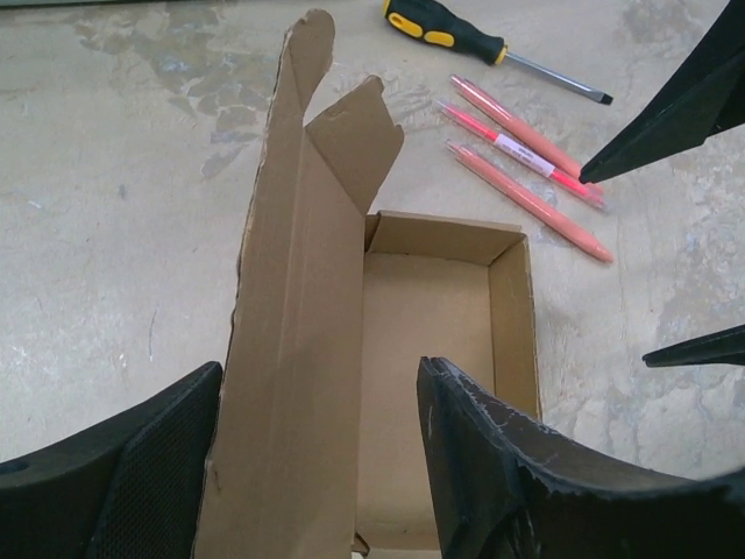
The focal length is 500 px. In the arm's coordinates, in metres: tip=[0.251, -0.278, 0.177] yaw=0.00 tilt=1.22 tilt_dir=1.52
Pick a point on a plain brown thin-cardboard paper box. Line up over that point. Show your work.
Plain brown thin-cardboard paper box: pixel (317, 408)
Where the gripper would land: (316, 394)
Offset right in the picture ≈ 0.001 m
Offset up in the picture ≈ -0.004 m
Picture right, in the arm's axes = (cos(yaw), sin(yaw)) = (cos(0.00), sin(0.00)) = (1.000, 0.000)
Picture up, in the arm's axes = (-sin(yaw), cos(yaw)) = (0.000, 1.000)
Move = offset right × picture right + offset up × picture up = 0.001 × (1.000, 0.000) + (-0.004) × (0.000, 1.000) = (0.001, -0.004) m
New position = tip + move = (0.251, -0.278) + (0.001, -0.004) = (0.252, -0.282) m
Length of the move = √(0.001² + (-0.004)²) = 0.004 m
Lined up to begin with (within 0.02 m)? 0.004 < 0.02, so yes
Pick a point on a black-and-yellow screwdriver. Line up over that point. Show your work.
Black-and-yellow screwdriver: pixel (447, 28)
Where the gripper would land: (316, 394)
Offset right in the picture ≈ 0.098 m
Offset up in the picture ≈ 0.292 m
Picture right, in the arm's axes = (cos(yaw), sin(yaw)) = (cos(0.00), sin(0.00)) = (1.000, 0.000)
Picture up, in the arm's axes = (-sin(yaw), cos(yaw)) = (0.000, 1.000)
Move = offset right × picture right + offset up × picture up = 0.098 × (1.000, 0.000) + 0.292 × (0.000, 1.000) = (0.098, 0.292) m
New position = tip + move = (0.251, -0.278) + (0.098, 0.292) = (0.349, 0.014) m
Length of the move = √(0.098² + 0.292²) = 0.308 m
Lined up to begin with (within 0.02 m)? 0.308 ≥ 0.02, so no
